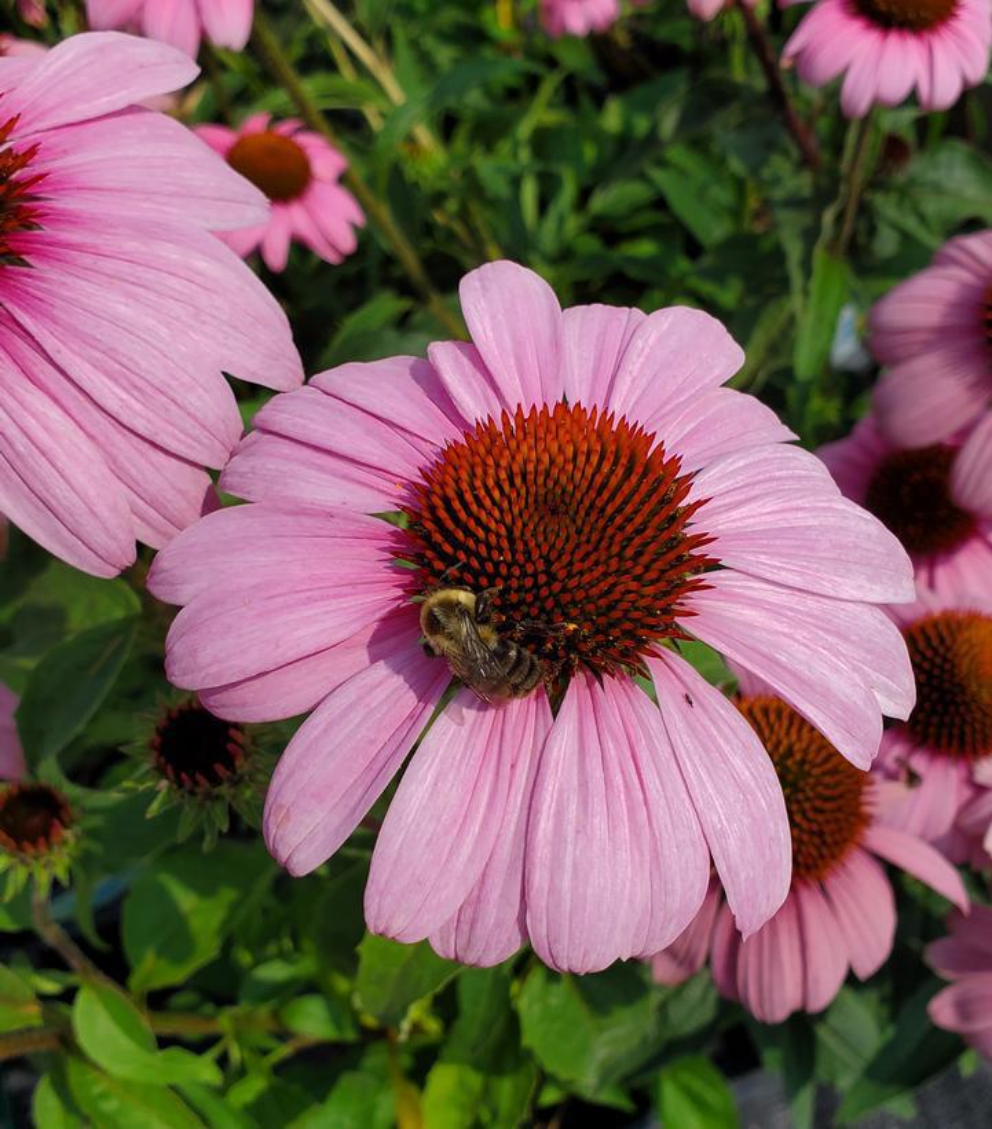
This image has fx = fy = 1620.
<question>Determine whether the pink petal seen at x=608, y=838 is wider than 7.7 millimetres.</question>
<answer>Yes</answer>
<question>Say the depth of the coneflower center cone seen at x=562, y=535. Give it in mm. No need to be exact.</question>
<answer>190 millimetres</answer>
<question>Tell me how far it is between the flower stem seen at x=351, y=175 and the pink petal seen at x=608, y=838. Give it in mm. No need to be exact.</question>
<answer>191 millimetres</answer>
<question>Which one's nearer, the flower stem seen at x=351, y=175 or the pink coneflower seen at x=568, y=587?</question>
<answer>The pink coneflower</answer>
<question>Do you know how wide the coneflower center cone seen at x=562, y=535 is, in mm? No need to be exact.</question>
<answer>34 millimetres</answer>
<question>Camera distance of the drooping pink petal seen at x=727, y=791, in mm? No need to be exact.</question>
<answer>180 millimetres</answer>
<question>Tell me the width of the pink coneflower seen at x=568, y=587 in the real world. Give it in mm. No need to be exact.</question>
<answer>88 millimetres</answer>
